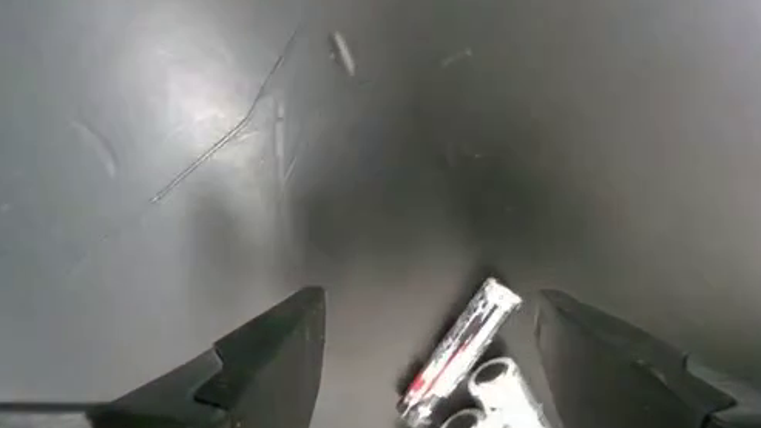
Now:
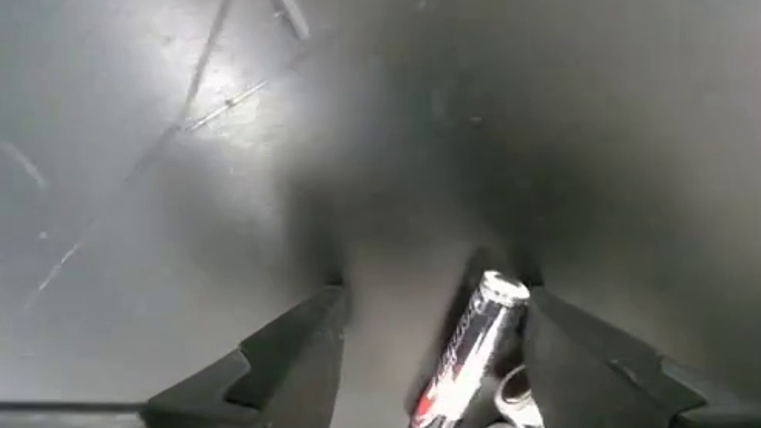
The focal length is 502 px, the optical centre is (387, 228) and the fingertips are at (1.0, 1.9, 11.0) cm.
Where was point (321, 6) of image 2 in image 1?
[369, 54]
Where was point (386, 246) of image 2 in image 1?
[384, 255]
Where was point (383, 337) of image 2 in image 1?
[378, 329]
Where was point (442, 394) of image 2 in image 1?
[433, 376]
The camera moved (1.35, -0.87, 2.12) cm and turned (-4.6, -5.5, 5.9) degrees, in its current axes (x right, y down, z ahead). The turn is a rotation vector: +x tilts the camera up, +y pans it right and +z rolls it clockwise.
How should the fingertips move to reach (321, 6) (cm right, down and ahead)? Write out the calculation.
Match in image 1: (369, 54)
Lens distortion: small
Without the rotation = (369, 54) rotated by (4.6, 5.5, -5.9) degrees = (397, 8)
Parallax in x = 397 - 321 = 76 px
Pixels from centre = 397 - 387 = 10 px
Depth = (focal length * move right - pixels from centre * move ahead) / parallax = (502 * 1.35 - 10 * 2.12) / 76 = (677.7 - 21.2) / 76 = 656.5 / 76 = 8.6 cm
Right of the camera = (x - centre x) * depth / focal length = (321 - 387) * 8.6 / 502 = -1.1 cm
Down from the camera = (y - centre y) * depth / focal length = (6 - 228) * 8.6 / 502 = -3.8 cm
Offset = (right, down, depth) - fingertips = (-1.1, -3.8, 8.6) - (1.0, 1.9, 11.0) = (-2.1, -5.7, -2.4) cm
Between the fingers? no
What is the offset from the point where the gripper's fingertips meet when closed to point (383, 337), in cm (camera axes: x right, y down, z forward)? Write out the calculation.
Match in image 1: (378, 329)
Lens distortion: small
Without the rotation = (378, 329) rotated by (4.6, 5.5, -5.9) degrees = (434, 286)
Parallax in x = 434 - 383 = 51 px
Pixels from centre = 434 - 387 = 47 px
Depth = (focal length * move right - pixels from centre * move ahead) / parallax = (502 * 1.35 - 47 * 2.12) / 51 = (677.7 - 99.64) / 51 = 578.06 / 51 = 11.3 cm
Right of the camera = (x - centre x) * depth / focal length = (383 - 387) * 11.3 / 502 = -0.1 cm
Down from the camera = (y - centre y) * depth / focal length = (337 - 228) * 11.3 / 502 = 2.5 cm
Offset = (right, down, depth) - fingertips = (-0.1, 2.5, 11.3) - (1.0, 1.9, 11.0) = (-1.1, 0.6, 0.3) cm
Between the fingers? yes
